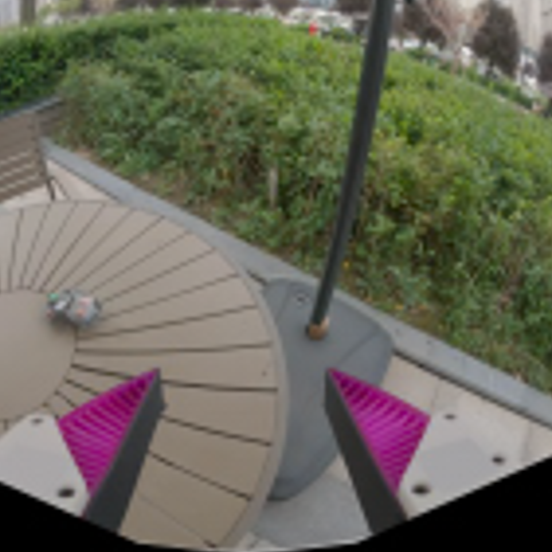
### Can you tell how far the point at x=319, y=530 is from the camera? Tell me briefly.
0.878 metres.

### Let me know whether the small grey mouse seen at x=76, y=311 is farther from the camera than 1 metre.
No

### Which sits closer to the camera, the point at x=29, y=45 or the dark parasol pole seen at x=373, y=84, in this frame? Tell me briefly.
It's the dark parasol pole seen at x=373, y=84.

### What is the distance between the camera and the point at x=166, y=193? Tell me briefly.
That's 2.129 metres.

### What is the distance between the small grey mouse seen at x=76, y=311 and the point at x=268, y=107, measured point to point? Tell me briefly.
Approximately 1.739 metres.

